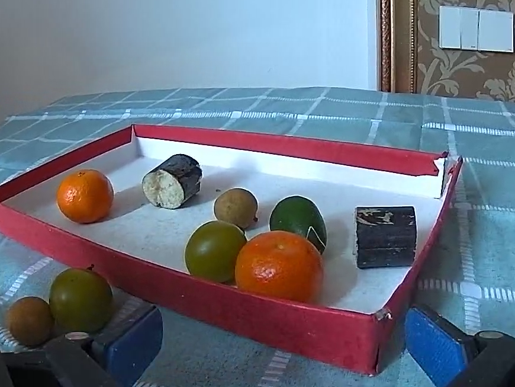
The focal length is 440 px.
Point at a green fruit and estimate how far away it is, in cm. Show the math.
Location: (296, 214)
Edges: (274, 207), (326, 231)
Apparent size = sqrt((326 - 274)**2 + (231 - 207)**2) = 57 px
Actual size ~ 3.4 cm
Distance = focal length * actual size / apparent size = 440 * 3.4 / 57 = 26.2 cm
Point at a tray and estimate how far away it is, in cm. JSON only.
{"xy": [139, 244], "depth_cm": 28.8}
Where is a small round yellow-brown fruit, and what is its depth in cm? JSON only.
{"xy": [30, 322], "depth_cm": 19.2}
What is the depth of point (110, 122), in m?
0.59
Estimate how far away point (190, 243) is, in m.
0.24
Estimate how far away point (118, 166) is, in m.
0.42
